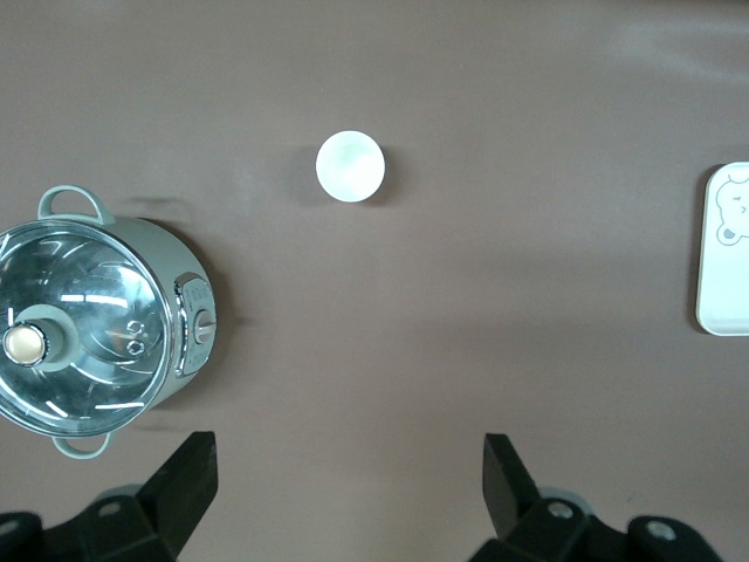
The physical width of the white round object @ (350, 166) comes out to 0.076 meters.
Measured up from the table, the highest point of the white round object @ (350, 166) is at 0.081 meters.
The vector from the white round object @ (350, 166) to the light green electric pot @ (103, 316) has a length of 0.354 meters.
